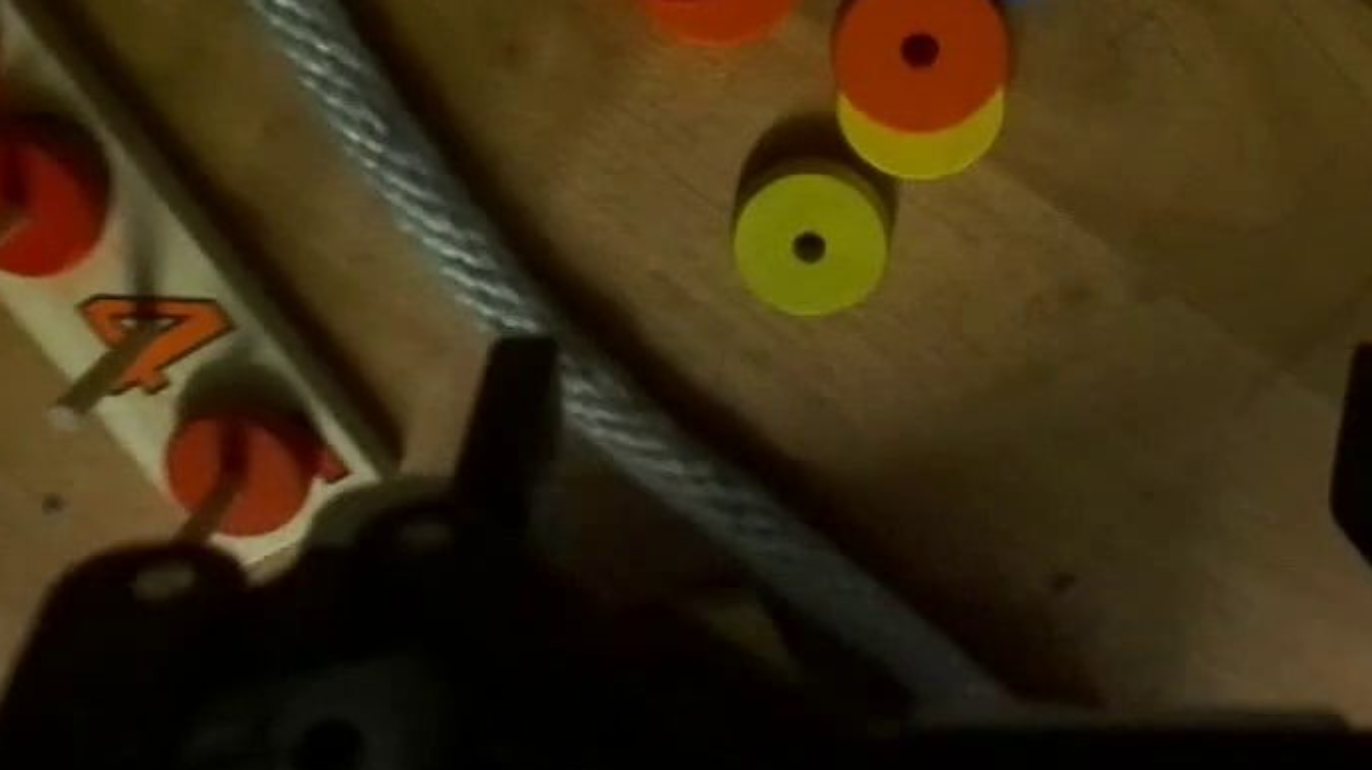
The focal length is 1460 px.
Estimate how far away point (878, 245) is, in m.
0.330
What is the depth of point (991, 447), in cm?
35.9
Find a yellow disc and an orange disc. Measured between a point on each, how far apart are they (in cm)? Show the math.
Yellow disc: pixel (813, 217), depth ≈ 32.9 cm
Orange disc: pixel (920, 28), depth ≈ 30.0 cm
Offset across the image ≈ 4.4 cm
Depth offset = 32.9 − 30.0 = 2.9 cm
Total distance = √(offset across the image² + depth offset²) = √(4.4² + 2.9²) = 5.3 cm
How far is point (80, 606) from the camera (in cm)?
10.4
